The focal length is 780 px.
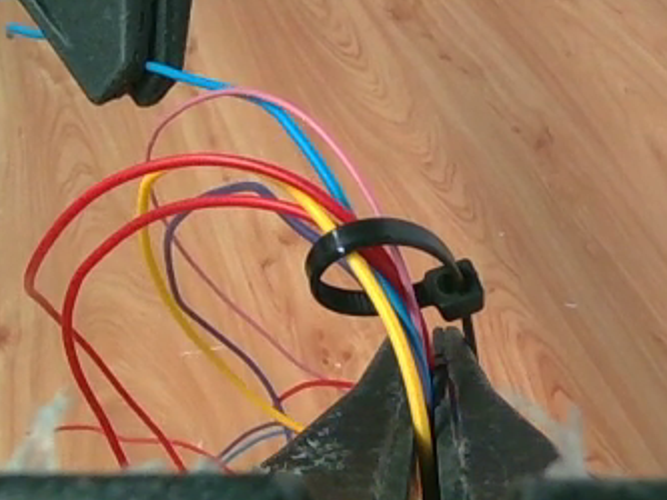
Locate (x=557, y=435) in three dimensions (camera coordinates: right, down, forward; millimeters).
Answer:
(110, 91, 373)

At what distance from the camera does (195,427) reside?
383 millimetres

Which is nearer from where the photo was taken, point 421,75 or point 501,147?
point 501,147

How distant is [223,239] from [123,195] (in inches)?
2.88

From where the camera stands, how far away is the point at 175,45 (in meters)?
0.17

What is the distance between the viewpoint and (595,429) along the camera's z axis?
1.229 ft

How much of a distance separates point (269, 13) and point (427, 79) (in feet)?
0.49

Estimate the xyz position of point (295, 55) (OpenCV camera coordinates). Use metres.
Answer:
(-0.027, -0.147, 0.594)

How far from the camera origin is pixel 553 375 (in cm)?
39.7

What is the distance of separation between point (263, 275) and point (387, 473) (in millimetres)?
370

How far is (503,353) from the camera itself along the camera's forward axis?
0.41 metres

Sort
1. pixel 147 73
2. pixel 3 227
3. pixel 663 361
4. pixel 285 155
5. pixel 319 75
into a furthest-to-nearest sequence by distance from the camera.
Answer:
pixel 319 75
pixel 285 155
pixel 3 227
pixel 663 361
pixel 147 73

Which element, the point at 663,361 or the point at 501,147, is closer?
the point at 663,361

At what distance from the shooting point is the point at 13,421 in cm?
38.8

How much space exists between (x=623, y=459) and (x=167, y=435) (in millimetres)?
219

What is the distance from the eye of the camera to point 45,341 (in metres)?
0.42

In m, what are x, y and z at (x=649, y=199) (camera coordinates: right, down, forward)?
(0.206, -0.033, 0.485)

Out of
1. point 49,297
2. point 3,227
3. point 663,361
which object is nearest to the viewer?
point 663,361

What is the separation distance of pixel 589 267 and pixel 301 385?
0.18 metres

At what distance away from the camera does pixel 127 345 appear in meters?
0.42

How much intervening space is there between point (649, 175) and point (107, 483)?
20.43 inches

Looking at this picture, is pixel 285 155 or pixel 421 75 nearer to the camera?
pixel 285 155

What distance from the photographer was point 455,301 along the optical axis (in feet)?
0.41
